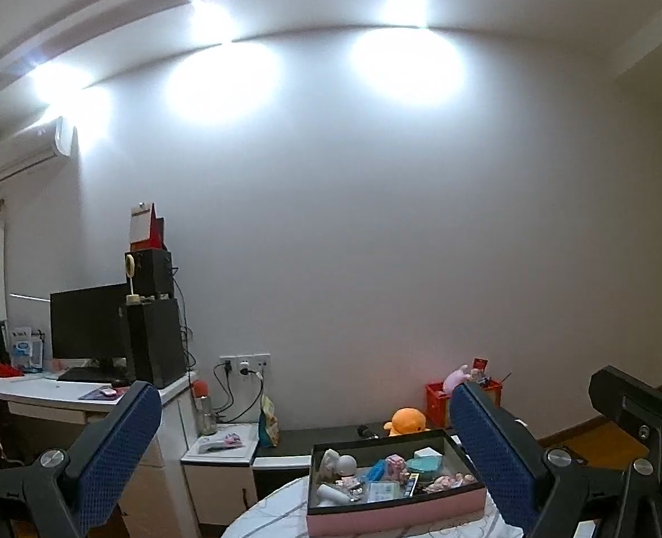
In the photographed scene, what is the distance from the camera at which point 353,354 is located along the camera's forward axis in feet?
5.310

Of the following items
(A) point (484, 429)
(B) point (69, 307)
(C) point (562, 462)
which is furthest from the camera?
(B) point (69, 307)

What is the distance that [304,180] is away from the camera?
1.670m

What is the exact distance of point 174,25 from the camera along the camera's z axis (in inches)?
57.87

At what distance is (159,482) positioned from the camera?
1.024m

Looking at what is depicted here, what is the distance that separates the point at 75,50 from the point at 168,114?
79.6 centimetres

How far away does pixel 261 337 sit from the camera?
1612mm

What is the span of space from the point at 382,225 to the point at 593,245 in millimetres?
1376

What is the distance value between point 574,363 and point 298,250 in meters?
1.725

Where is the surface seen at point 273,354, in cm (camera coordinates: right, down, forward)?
(-27.3, 40.5, 160.9)

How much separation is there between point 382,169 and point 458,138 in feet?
1.580

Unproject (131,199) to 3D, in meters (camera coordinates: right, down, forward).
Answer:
(-1.075, -0.393, 1.648)

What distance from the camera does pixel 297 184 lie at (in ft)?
5.470

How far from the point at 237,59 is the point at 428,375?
6.641 feet

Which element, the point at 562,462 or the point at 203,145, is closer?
the point at 562,462

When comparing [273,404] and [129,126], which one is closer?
[273,404]

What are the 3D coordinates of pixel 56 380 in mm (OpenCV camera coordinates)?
(-1413, 569, 1322)

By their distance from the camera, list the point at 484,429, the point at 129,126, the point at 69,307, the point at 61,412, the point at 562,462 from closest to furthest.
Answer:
the point at 562,462 < the point at 484,429 < the point at 61,412 < the point at 69,307 < the point at 129,126

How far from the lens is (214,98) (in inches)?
66.91

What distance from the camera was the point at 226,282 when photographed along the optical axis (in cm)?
162.5

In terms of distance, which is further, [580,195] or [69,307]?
[580,195]

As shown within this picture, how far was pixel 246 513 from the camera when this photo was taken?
0.482m

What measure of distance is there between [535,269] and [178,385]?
1.870m
